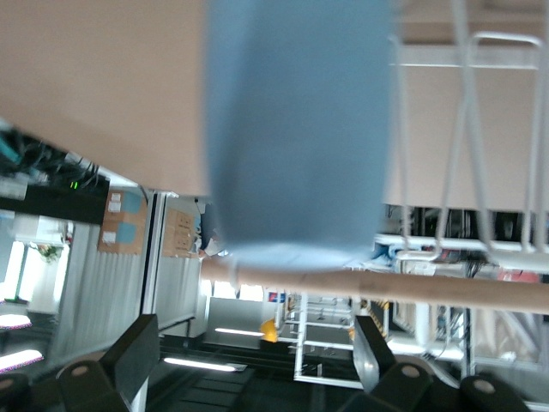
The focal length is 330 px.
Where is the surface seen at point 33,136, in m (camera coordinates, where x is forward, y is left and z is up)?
(0.512, 0.378, 0.114)

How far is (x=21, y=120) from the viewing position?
45.0 centimetres

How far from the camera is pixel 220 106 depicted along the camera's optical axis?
10.8cm

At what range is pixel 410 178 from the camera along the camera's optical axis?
577 millimetres

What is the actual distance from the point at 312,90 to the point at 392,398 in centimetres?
9.4

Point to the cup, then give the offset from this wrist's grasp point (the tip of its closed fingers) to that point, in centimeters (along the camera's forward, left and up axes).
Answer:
[295,129], offset (-5.7, -1.6, 8.8)

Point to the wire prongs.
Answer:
(478, 155)

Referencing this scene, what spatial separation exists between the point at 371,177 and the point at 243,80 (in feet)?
0.17

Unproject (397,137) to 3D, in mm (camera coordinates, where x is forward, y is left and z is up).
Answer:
(395, -144, 86)

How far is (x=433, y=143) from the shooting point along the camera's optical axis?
418mm

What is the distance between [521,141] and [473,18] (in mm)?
248

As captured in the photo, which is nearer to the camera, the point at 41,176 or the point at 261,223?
the point at 261,223

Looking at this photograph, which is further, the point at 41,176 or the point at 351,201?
the point at 41,176

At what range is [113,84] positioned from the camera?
33.2 centimetres

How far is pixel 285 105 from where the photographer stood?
4.22 inches

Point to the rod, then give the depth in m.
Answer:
(429, 288), 0.150 m

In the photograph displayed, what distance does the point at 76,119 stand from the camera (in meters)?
0.43

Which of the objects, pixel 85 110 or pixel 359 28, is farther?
pixel 85 110

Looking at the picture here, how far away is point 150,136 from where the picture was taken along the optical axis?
47.5 cm
